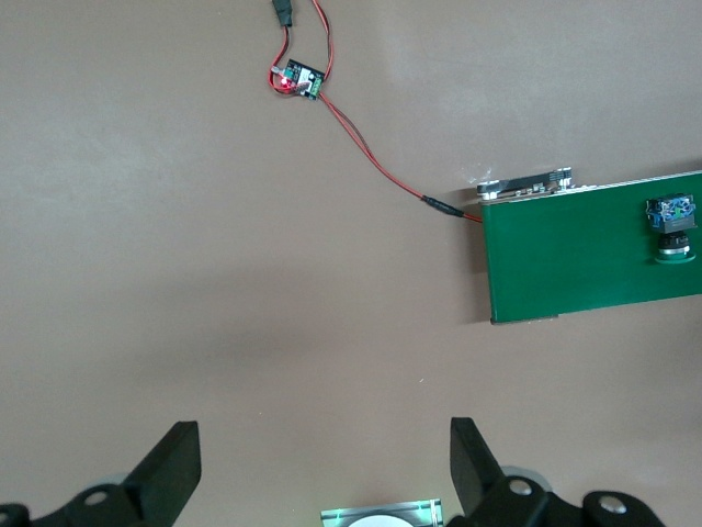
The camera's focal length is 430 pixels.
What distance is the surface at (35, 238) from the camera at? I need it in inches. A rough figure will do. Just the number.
24
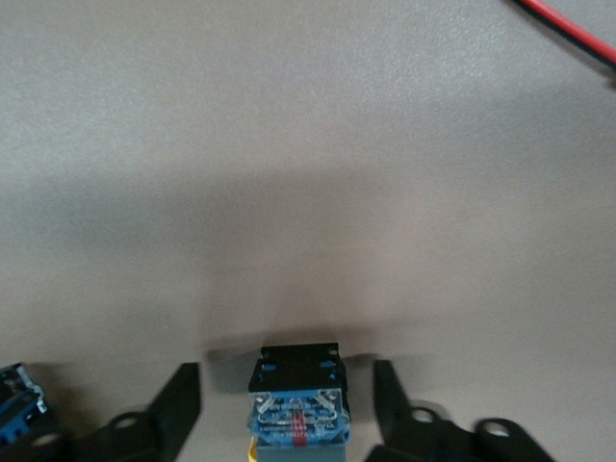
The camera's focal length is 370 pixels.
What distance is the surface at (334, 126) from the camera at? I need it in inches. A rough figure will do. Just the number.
5
